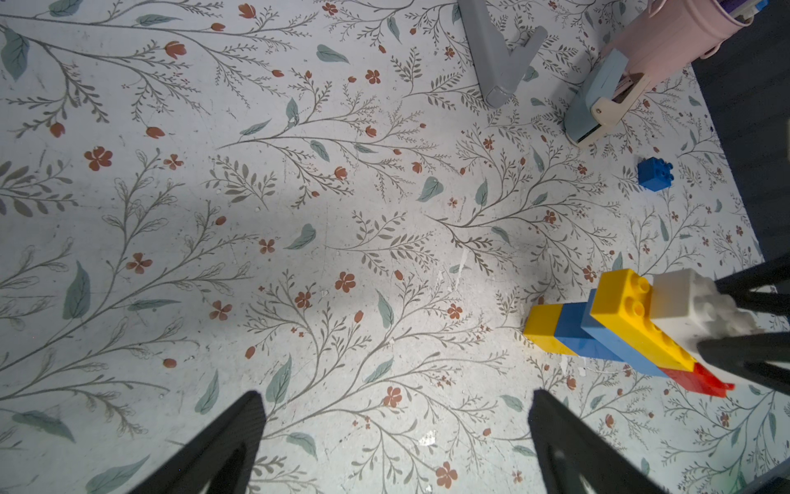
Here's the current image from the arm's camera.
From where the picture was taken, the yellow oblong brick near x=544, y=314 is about 26.2 centimeters away.
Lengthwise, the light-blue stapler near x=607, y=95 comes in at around 11.3 centimeters.
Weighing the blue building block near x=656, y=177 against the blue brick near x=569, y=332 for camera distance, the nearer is the blue brick.
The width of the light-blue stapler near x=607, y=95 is 6.0 centimeters.
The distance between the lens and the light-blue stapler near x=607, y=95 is 34.2 centimeters.
